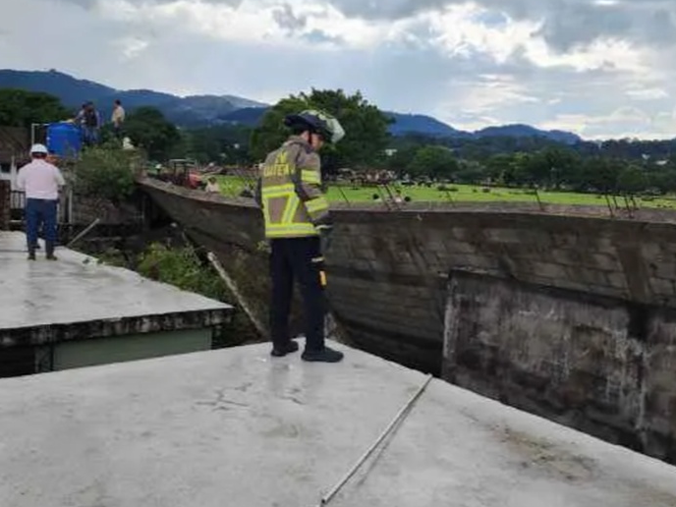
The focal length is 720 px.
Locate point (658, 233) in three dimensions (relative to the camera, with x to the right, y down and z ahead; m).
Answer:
(2.54, -0.16, 5.73)

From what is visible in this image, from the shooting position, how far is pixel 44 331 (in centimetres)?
522

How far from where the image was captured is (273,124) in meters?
58.6

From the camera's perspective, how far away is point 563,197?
10650 millimetres

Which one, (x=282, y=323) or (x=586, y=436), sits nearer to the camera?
(x=586, y=436)

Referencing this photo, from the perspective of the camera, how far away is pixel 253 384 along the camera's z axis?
4098 millimetres

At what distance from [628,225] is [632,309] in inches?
31.6

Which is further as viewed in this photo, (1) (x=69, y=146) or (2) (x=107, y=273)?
(1) (x=69, y=146)

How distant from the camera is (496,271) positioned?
7.33 metres

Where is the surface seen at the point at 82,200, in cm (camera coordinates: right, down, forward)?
(-615, -126, 1737)

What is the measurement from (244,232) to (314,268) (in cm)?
716

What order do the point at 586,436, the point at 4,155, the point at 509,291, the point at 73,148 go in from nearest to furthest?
the point at 586,436
the point at 509,291
the point at 73,148
the point at 4,155

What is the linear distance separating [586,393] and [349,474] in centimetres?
426

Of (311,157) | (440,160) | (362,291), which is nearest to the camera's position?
(311,157)

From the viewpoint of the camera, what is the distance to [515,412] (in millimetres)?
3792

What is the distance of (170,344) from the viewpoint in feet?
19.5

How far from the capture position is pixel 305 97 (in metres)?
68.3

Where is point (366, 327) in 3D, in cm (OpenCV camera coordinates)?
(39, 99, 964)

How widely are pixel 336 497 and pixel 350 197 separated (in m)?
8.19

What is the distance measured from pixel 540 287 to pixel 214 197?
670 centimetres

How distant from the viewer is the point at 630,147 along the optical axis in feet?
26.1

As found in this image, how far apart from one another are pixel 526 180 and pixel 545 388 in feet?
17.4

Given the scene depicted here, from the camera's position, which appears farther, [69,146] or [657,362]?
[69,146]
